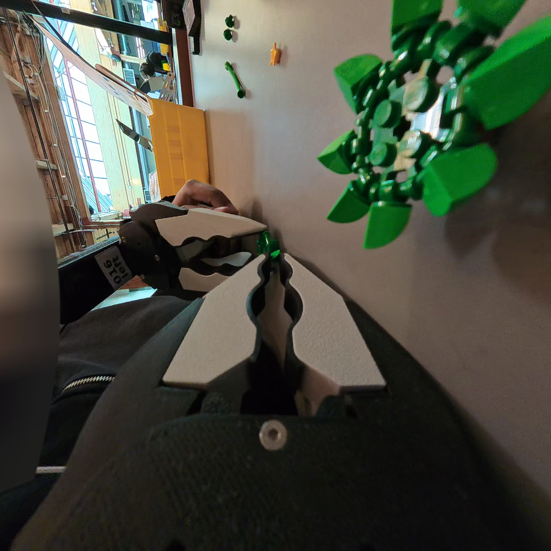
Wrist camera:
The camera sees pixel (299, 330) at a depth of 8.0 centimeters.
The distance from the camera to pixel (93, 282) comes out to 19.8 centimeters.
The segment joining pixel (83, 420) and pixel (299, 330) has a length of 21.2 centimeters.
The camera sees pixel (83, 420) at a depth of 18.2 centimeters.
The z-distance from the camera to pixel (372, 227) is 5.2 centimeters.
